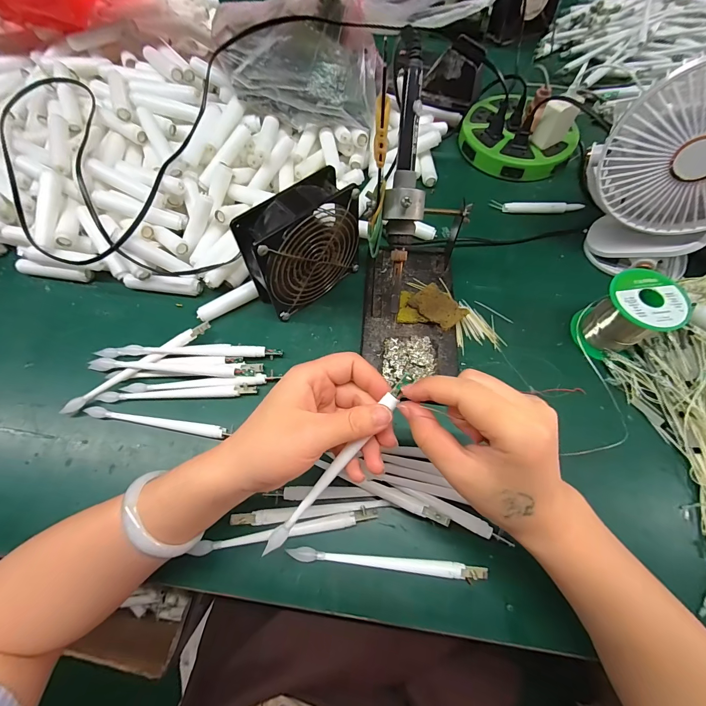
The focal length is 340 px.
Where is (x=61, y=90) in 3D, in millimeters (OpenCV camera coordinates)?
(-386, -347, 447)

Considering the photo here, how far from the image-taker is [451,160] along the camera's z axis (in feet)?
1.713

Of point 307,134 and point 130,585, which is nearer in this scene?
point 130,585

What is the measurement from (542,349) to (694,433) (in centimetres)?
14.7

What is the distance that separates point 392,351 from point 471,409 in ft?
0.565

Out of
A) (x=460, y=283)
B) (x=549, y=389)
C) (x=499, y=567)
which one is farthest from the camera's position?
(x=460, y=283)

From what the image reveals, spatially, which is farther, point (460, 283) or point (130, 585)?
point (460, 283)

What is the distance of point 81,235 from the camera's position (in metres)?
0.404

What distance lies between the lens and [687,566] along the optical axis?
28.6 centimetres

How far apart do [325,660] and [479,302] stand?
412mm

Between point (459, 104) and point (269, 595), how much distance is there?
2.325 ft

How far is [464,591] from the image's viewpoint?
0.272 m

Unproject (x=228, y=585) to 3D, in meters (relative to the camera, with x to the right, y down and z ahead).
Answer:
(-0.103, 0.193, 0.281)

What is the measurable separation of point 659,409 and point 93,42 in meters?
0.863

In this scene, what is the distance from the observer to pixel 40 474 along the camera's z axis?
0.316 metres

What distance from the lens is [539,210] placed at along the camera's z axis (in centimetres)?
46.1

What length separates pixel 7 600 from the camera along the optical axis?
0.716ft

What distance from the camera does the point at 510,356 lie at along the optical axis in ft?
1.215

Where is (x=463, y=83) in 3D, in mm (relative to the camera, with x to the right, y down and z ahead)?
(174, -425, 532)

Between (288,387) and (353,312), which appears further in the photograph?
(353,312)

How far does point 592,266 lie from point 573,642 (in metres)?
0.390

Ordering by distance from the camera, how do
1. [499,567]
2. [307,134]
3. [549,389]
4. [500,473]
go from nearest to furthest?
[500,473] < [499,567] < [549,389] < [307,134]

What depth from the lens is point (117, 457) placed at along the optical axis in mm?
322
